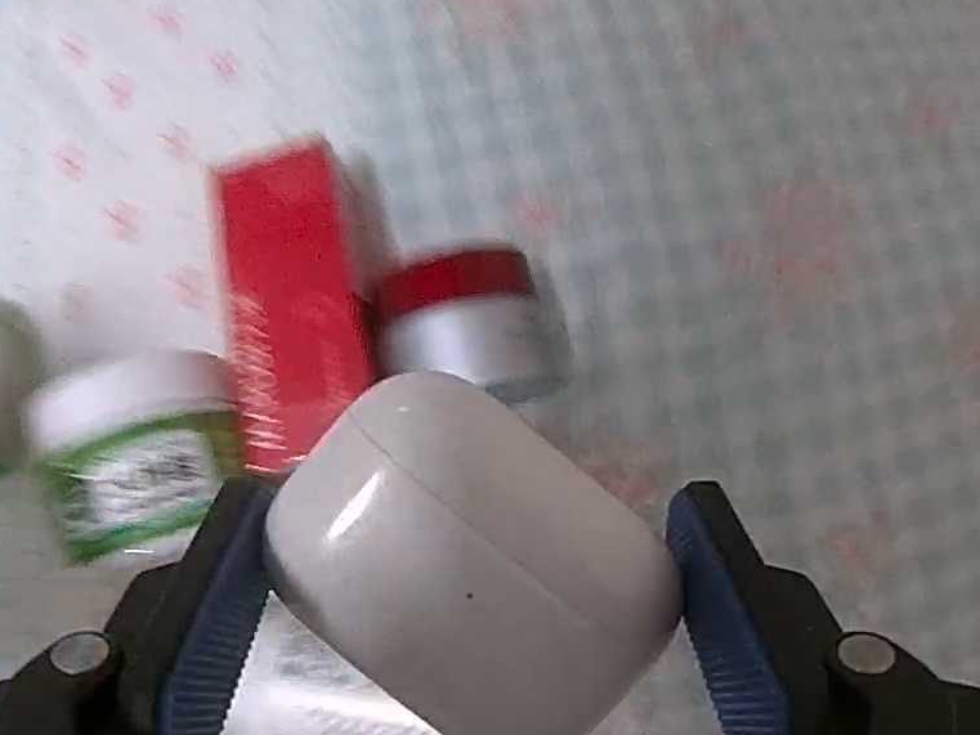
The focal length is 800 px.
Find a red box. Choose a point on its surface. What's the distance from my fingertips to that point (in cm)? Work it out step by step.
Where the fingertips would meet: at (475, 507), depth ≈ 12.9 cm
Red box: at (289, 227), depth ≈ 24.2 cm
Ahead = object depth − fingertip depth = 24.2 − 12.9 = 11.3 cm
Right of the fingertips ≈ -5.7 cm
Down from the fingertips ≈ -5.6 cm
Distance = √(ahead² + right² + down²) = √(11.3² + (-5.7)² + (-5.6)²) = 13.8 cm
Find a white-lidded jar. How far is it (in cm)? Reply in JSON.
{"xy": [131, 442], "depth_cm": 22.2}
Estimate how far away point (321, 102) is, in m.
0.293
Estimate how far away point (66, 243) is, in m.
0.284
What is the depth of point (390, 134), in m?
0.287
